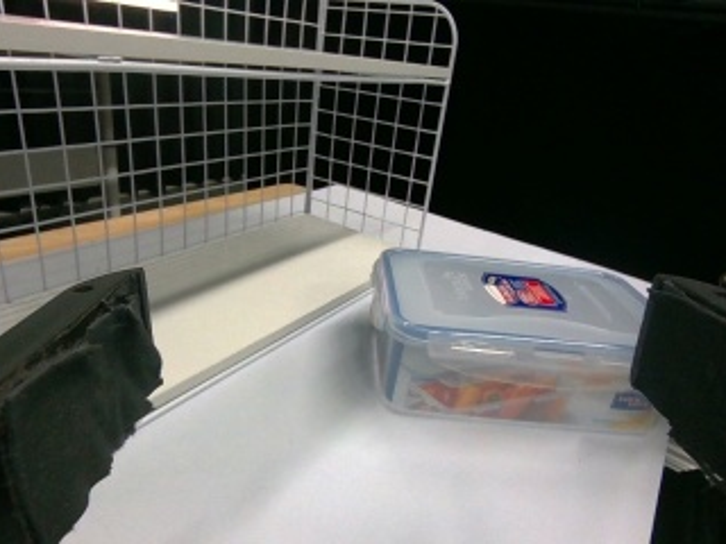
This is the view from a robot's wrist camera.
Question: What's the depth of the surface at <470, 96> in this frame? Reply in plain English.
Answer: Close to 852 mm.

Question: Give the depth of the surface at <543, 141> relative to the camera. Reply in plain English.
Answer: 808 mm, roughly.

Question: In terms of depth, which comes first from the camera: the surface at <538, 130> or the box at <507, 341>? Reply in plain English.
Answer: The box at <507, 341>, I think.

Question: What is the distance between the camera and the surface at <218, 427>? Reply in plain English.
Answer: Roughly 280 mm from the viewpoint.

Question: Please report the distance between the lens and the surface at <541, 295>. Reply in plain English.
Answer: Looks like 333 mm.

